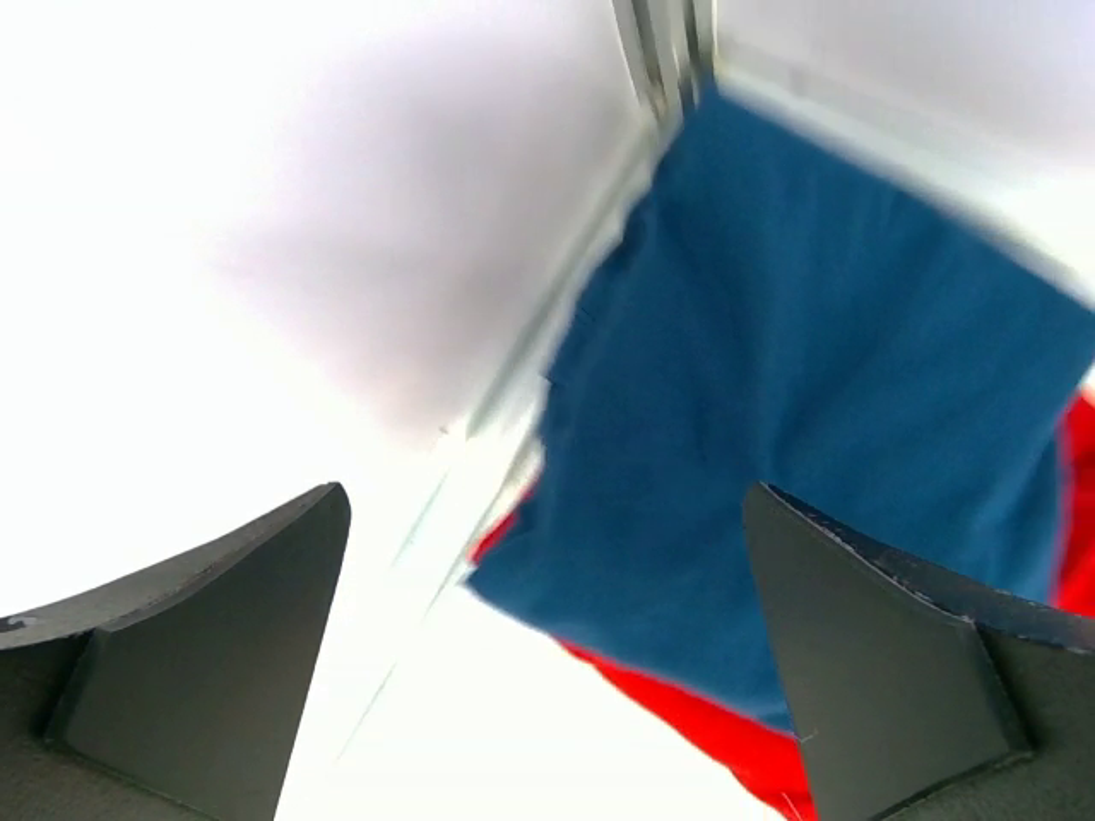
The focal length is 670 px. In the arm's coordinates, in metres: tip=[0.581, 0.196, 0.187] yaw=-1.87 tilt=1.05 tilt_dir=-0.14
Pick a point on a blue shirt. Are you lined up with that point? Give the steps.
Blue shirt: pixel (806, 392)
Spot straight below the gripper: (585, 504)
Error right in the picture ≈ 0.069 m
Error up in the picture ≈ 0.034 m
Picture right, in the arm's axes = (cos(yaw), sin(yaw)) = (cos(-1.87), sin(-1.87)) = (-0.295, -0.956)
Picture up, in the arm's axes = (-sin(yaw), cos(yaw)) = (0.956, -0.295)
Move = error right * picture right + error up * picture up = 0.069 * (-0.295, -0.956) + 0.034 * (0.956, -0.295) = (0.012, -0.076) m
Target = tip + move = (0.581, 0.196) + (0.012, -0.076) = (0.593, 0.120) m
Length of the move = sqrt(0.012^2 + (-0.076)^2) = 0.077 m
Lined up (within 0.02 m)? 0.077 >= 0.02, so no
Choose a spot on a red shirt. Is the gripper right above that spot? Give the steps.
Red shirt: pixel (683, 717)
Spot straight below the gripper: (585, 504)
Error right in the picture ≈ 0.025 m
Error up in the picture ≈ -0.081 m
Picture right, in the arm's axes = (cos(yaw), sin(yaw)) = (cos(-1.87), sin(-1.87)) = (-0.295, -0.956)
Picture up, in the arm's axes = (-sin(yaw), cos(yaw)) = (0.956, -0.295)
Move = error right * picture right + error up * picture up = 0.025 * (-0.295, -0.956) + (-0.081) * (0.956, -0.295) = (-0.085, 0.000) m
Target = tip + move = (0.581, 0.196) + (-0.085, 0.000) = (0.496, 0.196) m
Length of the move = sqrt((-0.085)^2 + 0.000^2) = 0.085 m
Lined up (within 0.02 m)? 0.085 >= 0.02, so no
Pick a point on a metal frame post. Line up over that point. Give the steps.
Metal frame post: pixel (659, 50)
Spot straight below the gripper: (585, 504)
Error right in the picture ≈ 0.024 m
Error up in the picture ≈ 0.205 m
Picture right, in the arm's axes = (cos(yaw), sin(yaw)) = (cos(-1.87), sin(-1.87)) = (-0.295, -0.956)
Picture up, in the arm's axes = (-sin(yaw), cos(yaw)) = (0.956, -0.295)
Move = error right * picture right + error up * picture up = 0.024 * (-0.295, -0.956) + 0.205 * (0.956, -0.295) = (0.189, -0.083) m
Target = tip + move = (0.581, 0.196) + (0.189, -0.083) = (0.770, 0.113) m
Length of the move = sqrt(0.189^2 + (-0.083)^2) = 0.206 m
Lined up before moving (within 0.02 m)? 0.206 >= 0.02, so no
